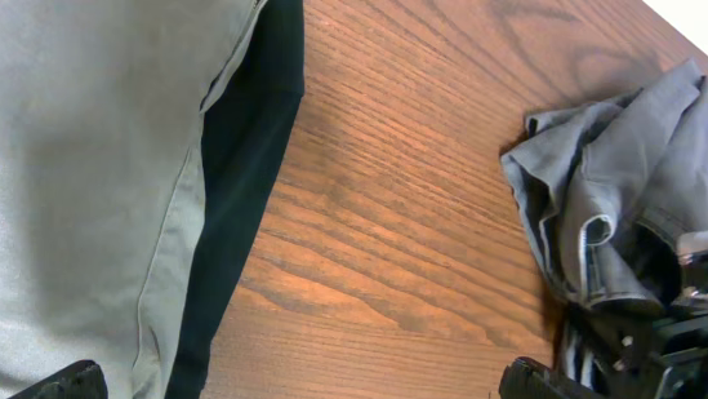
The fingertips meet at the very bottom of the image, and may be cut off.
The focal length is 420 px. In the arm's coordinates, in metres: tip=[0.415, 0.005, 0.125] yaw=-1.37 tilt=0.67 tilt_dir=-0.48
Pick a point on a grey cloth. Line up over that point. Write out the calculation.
Grey cloth: pixel (609, 172)
Where the gripper would land: (191, 311)
Gap right in the image ≈ 0.303 m
Gap up in the image ≈ 0.093 m
Image right, in the arm's axes = (cos(yaw), sin(yaw)) = (cos(-1.37), sin(-1.37)) = (0.199, -0.980)
Image up, in the arm's axes = (-sin(yaw), cos(yaw)) = (0.980, 0.199)
Move = gap right · image right + gap up · image up = 0.303 · (0.199, -0.980) + 0.093 · (0.980, 0.199) = (0.151, -0.278) m
Target = tip + move = (0.415, 0.005) + (0.151, -0.278) = (0.566, -0.273) m
Distance to move = √(0.151² + (-0.278)²) = 0.316 m
Lined up already (within 0.02 m)? 0.316 ≥ 0.02, so no
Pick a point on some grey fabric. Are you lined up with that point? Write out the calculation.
Grey fabric: pixel (48, 89)
Where the gripper would land: (191, 311)
Gap right in the image ≈ -0.063 m
Gap up in the image ≈ 0.093 m
Image right, in the arm's axes = (cos(yaw), sin(yaw)) = (cos(-1.37), sin(-1.37)) = (0.199, -0.980)
Image up, in the arm's axes = (-sin(yaw), cos(yaw)) = (0.980, 0.199)
Move = gap right · image right + gap up · image up = -0.063 · (0.199, -0.980) + 0.093 · (0.980, 0.199) = (0.079, 0.080) m
Target = tip + move = (0.415, 0.005) + (0.079, 0.080) = (0.494, 0.085) m
Distance to move = √(0.079² + 0.080²) = 0.112 m
Lined up (within 0.02 m)? 0.112 ≥ 0.02, so no
